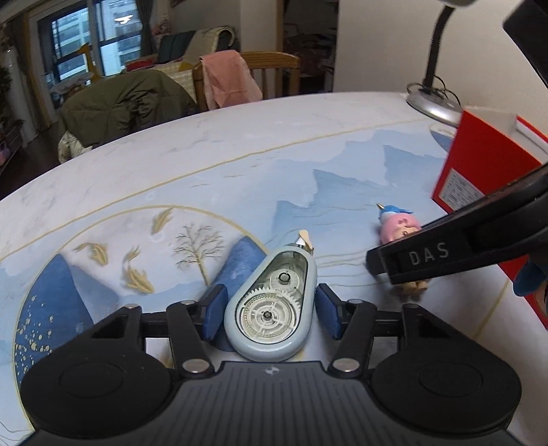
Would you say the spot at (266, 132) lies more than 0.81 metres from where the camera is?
No.
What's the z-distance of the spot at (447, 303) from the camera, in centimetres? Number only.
15.6
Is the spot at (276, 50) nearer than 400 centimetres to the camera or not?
Yes.
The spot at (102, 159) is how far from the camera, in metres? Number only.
0.308
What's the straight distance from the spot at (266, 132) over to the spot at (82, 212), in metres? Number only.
0.259
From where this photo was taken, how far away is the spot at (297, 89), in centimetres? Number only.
97.5
